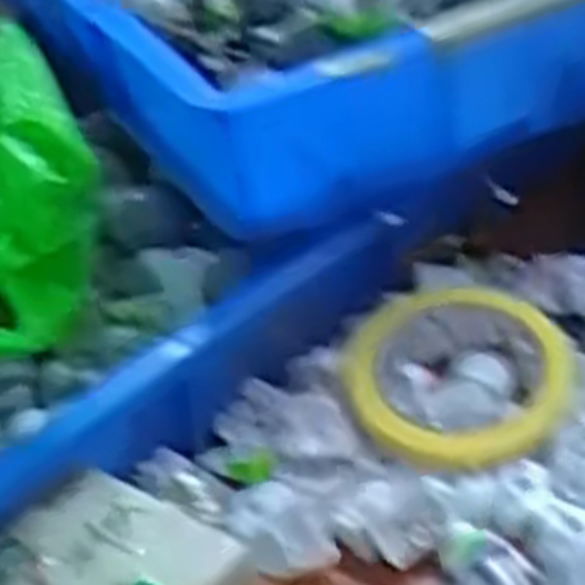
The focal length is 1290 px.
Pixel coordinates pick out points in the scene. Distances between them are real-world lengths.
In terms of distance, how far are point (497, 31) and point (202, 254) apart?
0.178 meters

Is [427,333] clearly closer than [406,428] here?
No

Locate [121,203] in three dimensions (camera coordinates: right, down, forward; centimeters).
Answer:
(-8.9, -4.7, 68.5)

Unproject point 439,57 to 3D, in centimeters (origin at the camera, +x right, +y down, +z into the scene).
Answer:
(6.6, -10.6, 58.1)

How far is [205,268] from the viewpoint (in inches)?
24.91

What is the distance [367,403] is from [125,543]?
12.5cm

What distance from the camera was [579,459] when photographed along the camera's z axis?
21.36 inches

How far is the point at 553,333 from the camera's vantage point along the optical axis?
603mm

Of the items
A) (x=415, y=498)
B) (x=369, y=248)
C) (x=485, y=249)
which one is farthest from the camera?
(x=485, y=249)

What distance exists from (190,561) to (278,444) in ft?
0.311

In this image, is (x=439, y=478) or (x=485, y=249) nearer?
(x=439, y=478)

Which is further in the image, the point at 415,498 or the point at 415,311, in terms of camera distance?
the point at 415,311

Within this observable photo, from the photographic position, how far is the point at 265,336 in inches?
24.09

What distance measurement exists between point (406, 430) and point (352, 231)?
9.7 cm

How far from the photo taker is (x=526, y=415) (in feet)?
1.845

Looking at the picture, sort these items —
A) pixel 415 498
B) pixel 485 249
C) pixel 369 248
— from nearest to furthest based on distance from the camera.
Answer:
1. pixel 415 498
2. pixel 369 248
3. pixel 485 249

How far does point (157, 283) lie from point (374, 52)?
0.499 feet

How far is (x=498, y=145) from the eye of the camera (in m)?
0.631

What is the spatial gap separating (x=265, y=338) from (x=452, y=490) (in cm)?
12.1

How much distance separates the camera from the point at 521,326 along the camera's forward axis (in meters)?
0.607

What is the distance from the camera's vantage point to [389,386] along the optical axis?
60.6cm

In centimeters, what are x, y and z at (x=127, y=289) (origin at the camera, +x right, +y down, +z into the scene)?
(-8.0, -0.2, 63.1)

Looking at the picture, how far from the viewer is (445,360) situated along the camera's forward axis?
62.3cm
